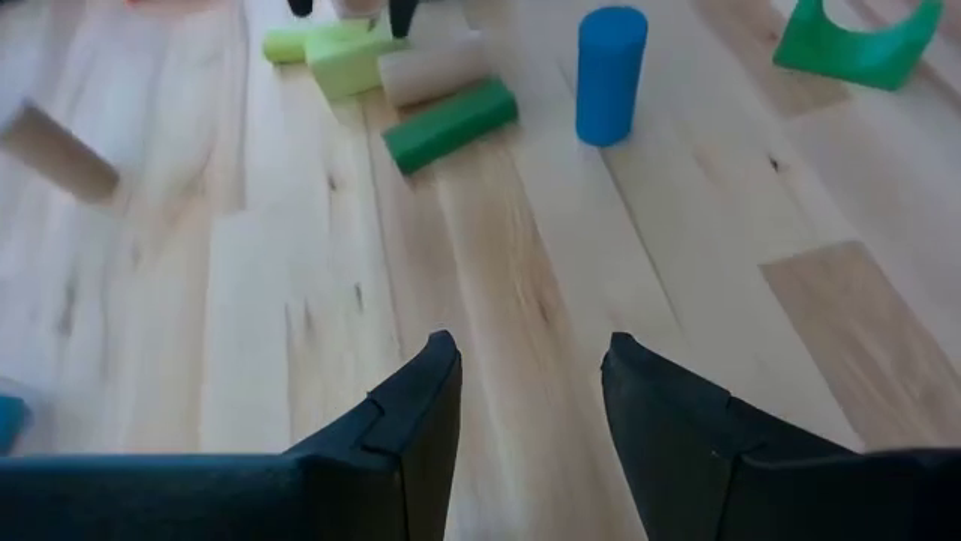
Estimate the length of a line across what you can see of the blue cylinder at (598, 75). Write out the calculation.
Actual size ≈ 2.8 cm
Edges: (576, 75), (638, 77)
Apparent size = √((638 - 576)² + (77 - 75)²) = 62 px
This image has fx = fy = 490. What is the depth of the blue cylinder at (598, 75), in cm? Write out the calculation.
Distance from the camera = focal length · actual size / apparent size = 490 · 2.8 / 62 = 22.1 cm
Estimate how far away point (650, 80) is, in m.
0.275
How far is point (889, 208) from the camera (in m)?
0.217
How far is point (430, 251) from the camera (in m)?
0.244
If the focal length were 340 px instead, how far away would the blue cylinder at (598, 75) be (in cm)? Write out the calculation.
Distance from the camera = focal length · actual size / apparent size = 340 · 2.8 / 62 = 15.4 cm
